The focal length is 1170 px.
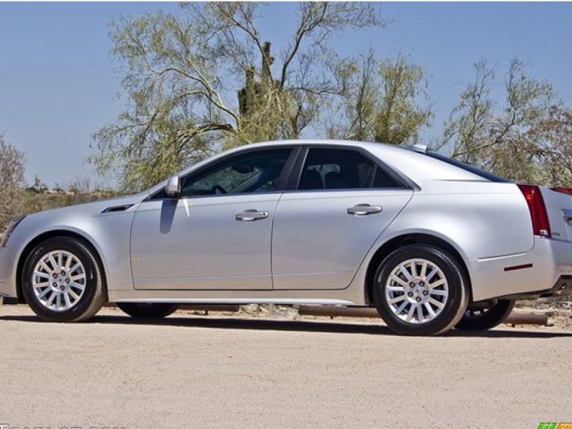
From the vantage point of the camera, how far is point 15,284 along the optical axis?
35.8 ft

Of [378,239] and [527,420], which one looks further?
[378,239]

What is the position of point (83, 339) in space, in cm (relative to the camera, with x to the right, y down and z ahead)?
(-157, 97, 908)

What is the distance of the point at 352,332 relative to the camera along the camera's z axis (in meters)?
10.3

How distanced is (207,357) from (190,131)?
25.4m

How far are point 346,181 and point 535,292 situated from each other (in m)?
1.88

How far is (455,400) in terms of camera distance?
6606 millimetres

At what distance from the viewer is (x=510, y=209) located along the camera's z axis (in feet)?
30.8

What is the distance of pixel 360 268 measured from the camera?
9.71m

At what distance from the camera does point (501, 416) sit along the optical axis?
6148 millimetres

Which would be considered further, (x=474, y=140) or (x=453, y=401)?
(x=474, y=140)

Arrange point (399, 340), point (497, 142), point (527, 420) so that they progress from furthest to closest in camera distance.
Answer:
point (497, 142) > point (399, 340) > point (527, 420)

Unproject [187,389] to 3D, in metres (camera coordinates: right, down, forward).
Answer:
(-0.58, 1.03, 6.89)

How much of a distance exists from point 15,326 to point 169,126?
23299 millimetres

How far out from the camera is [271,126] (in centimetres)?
3266

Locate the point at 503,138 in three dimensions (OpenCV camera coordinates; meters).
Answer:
(5.75, -2.02, 30.83)

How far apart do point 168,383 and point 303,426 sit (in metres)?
1.52

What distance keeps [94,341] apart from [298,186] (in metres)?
2.32

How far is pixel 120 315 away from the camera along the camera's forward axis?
12.8 metres

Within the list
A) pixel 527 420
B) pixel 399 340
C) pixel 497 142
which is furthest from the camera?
pixel 497 142

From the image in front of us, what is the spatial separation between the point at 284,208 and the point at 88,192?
27314 mm

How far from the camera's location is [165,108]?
33.2 meters

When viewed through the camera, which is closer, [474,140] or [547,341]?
[547,341]
